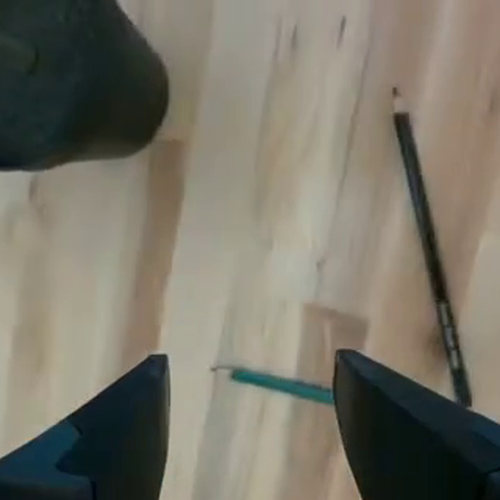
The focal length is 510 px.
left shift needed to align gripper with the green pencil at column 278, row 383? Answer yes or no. No.
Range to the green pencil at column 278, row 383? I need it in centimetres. 32.2 cm.
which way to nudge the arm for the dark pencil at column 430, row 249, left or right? Right.
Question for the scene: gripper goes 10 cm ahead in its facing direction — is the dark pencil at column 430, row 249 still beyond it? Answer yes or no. Yes.
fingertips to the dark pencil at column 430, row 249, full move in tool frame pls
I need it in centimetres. 11.5 cm right, then 2.0 cm down, then 17.1 cm forward.
